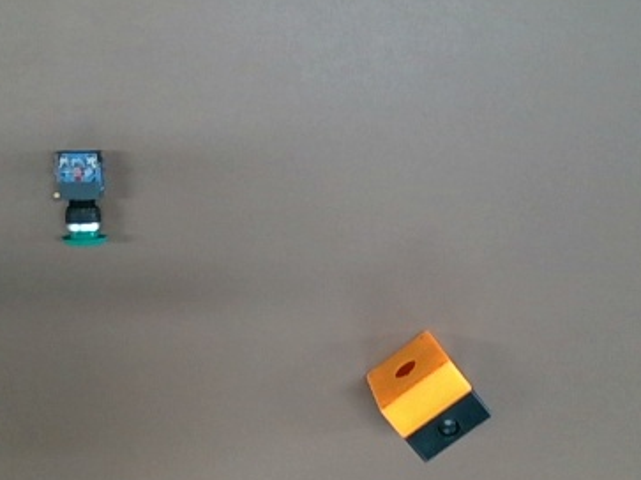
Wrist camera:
Q1. Give me the range from the camera to the spot at pixel (x=145, y=184).
(1) 57.6 centimetres
(2) 26.6 centimetres
A1. 1

Q2. How far back from the lens is the spot at pixel (x=470, y=55)?
(1) 249.2 centimetres
(2) 515.7 centimetres
(3) 58.2 centimetres
(4) 120.4 centimetres
A2. 3

Q3. Tell me if the spot at pixel (x=11, y=262) is beyond 100 centimetres from the camera.
(1) Yes
(2) No
A3. 2

Q4. Range to the spot at pixel (x=394, y=96)?
(1) 264.4 centimetres
(2) 159.7 centimetres
(3) 58.2 centimetres
(4) 96.4 centimetres
A4. 3

Q5. Need depth of the spot at pixel (x=479, y=376) from the camera.
(1) 623.0 centimetres
(2) 65.1 centimetres
(3) 293.4 centimetres
(4) 138.2 centimetres
A5. 2

Q6. How far is the spot at pixel (x=497, y=165) from where the picture was taken?
(1) 109.3 centimetres
(2) 60.5 centimetres
(3) 33.5 centimetres
A6. 2

Q7. Is the spot at pixel (x=548, y=337) less than 30 centimetres out from the lens?
(1) Yes
(2) No
A7. 2

Q8. How far apart, point to point, are the spot at pixel (x=548, y=337) and the spot at pixel (x=11, y=262)?
(1) 32.8 centimetres
(2) 21.9 centimetres
(3) 73.6 centimetres
(4) 49.2 centimetres
A8. 4

